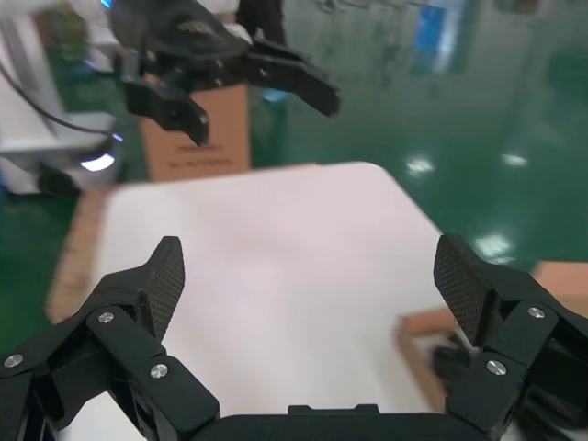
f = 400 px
Question: What's the depth of the spot at (229, 322) in this frame?
Answer: 54.3 centimetres

Question: Which has more distance from the camera: the spot at (575, 352) or the spot at (370, 299)?
Answer: the spot at (370, 299)

Question: How far into the scene is the spot at (344, 313), counting from the camera?
Answer: 57.5 centimetres

Question: The spot at (300, 356) is less than 30 centimetres from camera, true?
Answer: nope

Question: the depth at the spot at (285, 288)?
Answer: 60.2 centimetres

Question: How far would I have to move to get from the spot at (285, 288) to the spot at (334, 306) in a straight line?
Answer: 7.8 centimetres

